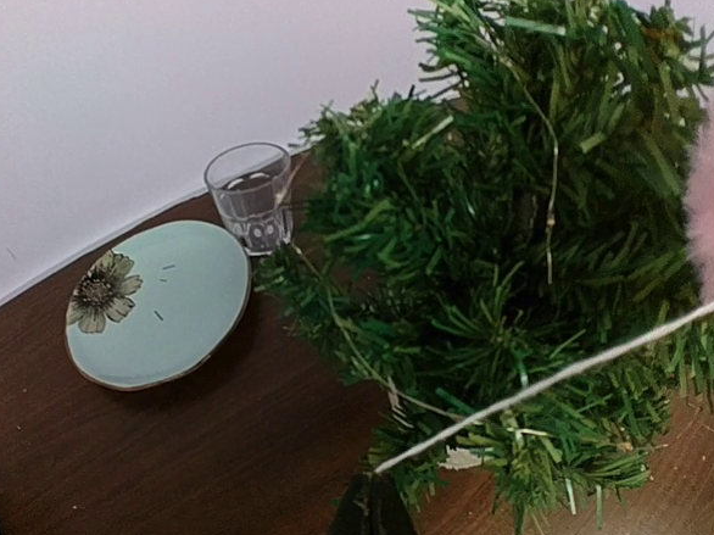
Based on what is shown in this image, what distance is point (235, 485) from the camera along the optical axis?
0.845 feet

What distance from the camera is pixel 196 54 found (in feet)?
1.342

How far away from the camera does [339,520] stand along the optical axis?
70mm

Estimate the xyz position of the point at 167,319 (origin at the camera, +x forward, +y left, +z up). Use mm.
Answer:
(349, 175, -47)

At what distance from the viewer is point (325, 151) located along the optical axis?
128 millimetres

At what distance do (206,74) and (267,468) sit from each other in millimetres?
426

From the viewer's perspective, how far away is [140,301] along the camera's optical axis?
0.365 meters

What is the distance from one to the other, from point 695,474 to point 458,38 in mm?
366

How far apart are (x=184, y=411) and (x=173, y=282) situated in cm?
13.8

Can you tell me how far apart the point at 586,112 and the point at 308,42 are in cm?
48.6

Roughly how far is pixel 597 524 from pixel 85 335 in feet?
1.517

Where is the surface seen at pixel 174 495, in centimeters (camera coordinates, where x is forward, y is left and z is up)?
(25.1, 13.6, -16.7)

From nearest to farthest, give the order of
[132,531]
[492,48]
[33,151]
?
[492,48] → [132,531] → [33,151]

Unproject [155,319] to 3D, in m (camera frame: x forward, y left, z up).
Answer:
(0.349, 0.188, -0.048)

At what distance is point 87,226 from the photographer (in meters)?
0.442

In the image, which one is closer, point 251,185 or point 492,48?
point 492,48

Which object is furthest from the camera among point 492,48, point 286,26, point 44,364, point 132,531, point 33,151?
point 286,26

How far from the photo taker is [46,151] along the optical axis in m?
0.360

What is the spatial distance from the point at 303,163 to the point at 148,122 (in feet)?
0.681

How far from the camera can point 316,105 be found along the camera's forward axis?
21.76 inches

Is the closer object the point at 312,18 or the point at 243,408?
the point at 243,408

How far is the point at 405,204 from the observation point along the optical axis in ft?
0.425
